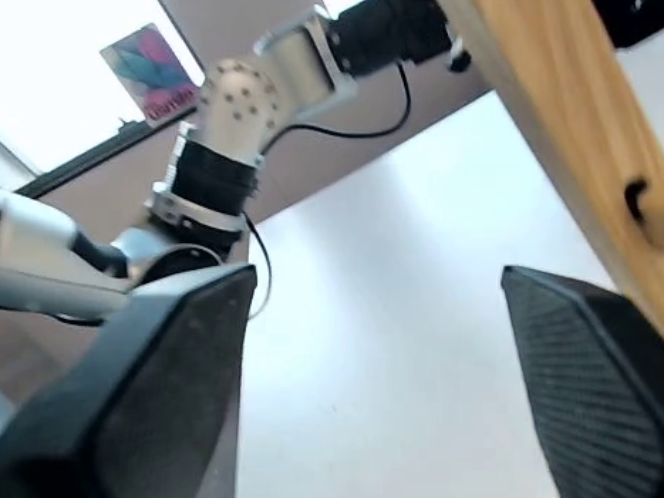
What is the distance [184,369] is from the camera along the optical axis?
0.229 ft

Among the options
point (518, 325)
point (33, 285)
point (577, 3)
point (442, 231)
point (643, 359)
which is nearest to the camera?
point (643, 359)

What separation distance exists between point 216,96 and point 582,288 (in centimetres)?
33.4

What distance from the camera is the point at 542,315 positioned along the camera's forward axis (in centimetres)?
8.0

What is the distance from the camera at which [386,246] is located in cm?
51.8

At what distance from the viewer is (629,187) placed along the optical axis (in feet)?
0.452

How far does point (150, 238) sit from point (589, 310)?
1.117 ft

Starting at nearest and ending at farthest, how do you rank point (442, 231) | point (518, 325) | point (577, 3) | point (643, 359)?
point (643, 359), point (518, 325), point (577, 3), point (442, 231)

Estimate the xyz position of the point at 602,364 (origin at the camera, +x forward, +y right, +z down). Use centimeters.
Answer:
(5.9, 3.9, 1.7)

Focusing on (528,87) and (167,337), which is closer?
(167,337)

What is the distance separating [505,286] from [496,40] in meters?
0.076

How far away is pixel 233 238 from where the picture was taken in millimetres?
374

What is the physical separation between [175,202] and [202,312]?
0.987 feet

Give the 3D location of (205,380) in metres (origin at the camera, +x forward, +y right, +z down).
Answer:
(0.078, -0.022, 0.023)

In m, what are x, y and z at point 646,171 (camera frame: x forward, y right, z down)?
(0.136, 0.104, -0.026)

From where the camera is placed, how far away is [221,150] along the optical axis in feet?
1.157

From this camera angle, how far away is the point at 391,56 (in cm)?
34.2

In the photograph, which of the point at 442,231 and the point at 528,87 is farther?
the point at 442,231

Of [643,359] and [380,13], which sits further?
[380,13]

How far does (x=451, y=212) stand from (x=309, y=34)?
26.0cm

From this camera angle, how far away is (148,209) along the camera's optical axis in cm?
37.2

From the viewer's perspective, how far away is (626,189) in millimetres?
138
